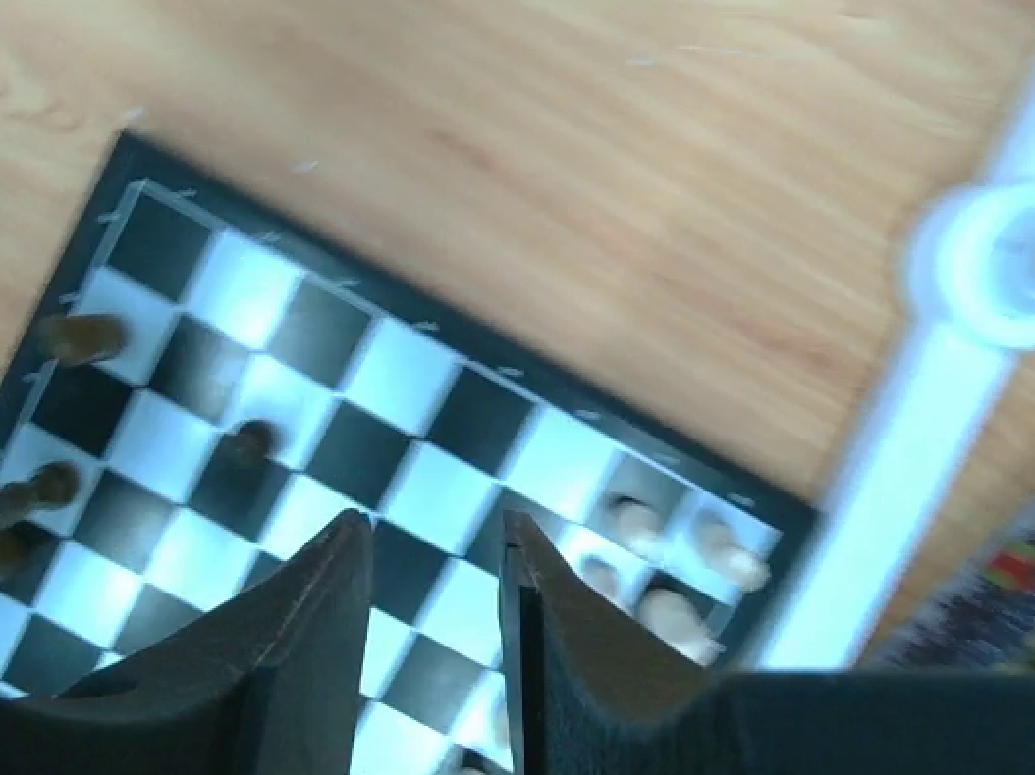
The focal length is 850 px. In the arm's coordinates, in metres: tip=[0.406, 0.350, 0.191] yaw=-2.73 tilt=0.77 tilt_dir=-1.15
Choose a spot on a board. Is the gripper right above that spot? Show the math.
Board: pixel (436, 432)
Where the gripper would land: (455, 438)
Gap right in the image ≈ -0.007 m
Gap up in the image ≈ 0.002 m
Image right, in the arm's axes = (cos(yaw), sin(yaw)) = (cos(-2.73), sin(-2.73)) = (-0.916, -0.400)
Image up, in the arm's axes = (-sin(yaw), cos(yaw)) = (0.400, -0.916)
Move = gap right × image right + gap up × image up = -0.007 × (-0.916, -0.400) + 0.002 × (0.400, -0.916) = (0.007, 0.001) m
New position = tip + move = (0.406, 0.350) + (0.007, 0.001) = (0.413, 0.351) m
Distance to move = √(0.007² + 0.001²) = 0.007 m
Lined up (within 0.02 m)? 0.007 < 0.02, so yes
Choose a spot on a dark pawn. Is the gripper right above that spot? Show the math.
Dark pawn: pixel (85, 338)
Where the gripper would land: (455, 438)
Gap right in the image ≈ -0.118 m
Gap up in the image ≈ 0.035 m
Image right, in the arm's axes = (cos(yaw), sin(yaw)) = (cos(-2.73), sin(-2.73)) = (-0.916, -0.400)
Image up, in the arm's axes = (-sin(yaw), cos(yaw)) = (0.400, -0.916)
Move = gap right × image right + gap up × image up = -0.118 × (-0.916, -0.400) + 0.035 × (0.400, -0.916) = (0.122, 0.015) m
New position = tip + move = (0.406, 0.350) + (0.122, 0.015) = (0.528, 0.365) m
Distance to move = √(0.122² + 0.015²) = 0.123 m
Lined up (within 0.02 m)? 0.123 ≥ 0.02, so no
